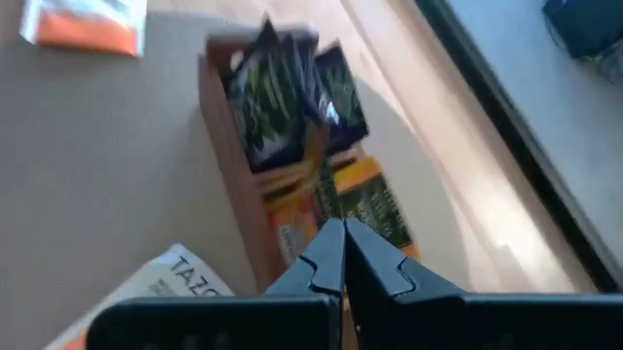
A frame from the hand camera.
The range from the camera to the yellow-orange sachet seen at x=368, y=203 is 17 cm.
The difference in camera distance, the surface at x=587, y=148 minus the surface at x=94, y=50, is 160 cm.
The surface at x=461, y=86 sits 33 cm from the camera.
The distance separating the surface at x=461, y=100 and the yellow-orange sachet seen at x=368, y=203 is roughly 21 cm.
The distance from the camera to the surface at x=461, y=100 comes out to 32 cm.
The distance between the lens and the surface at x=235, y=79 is 19 cm.
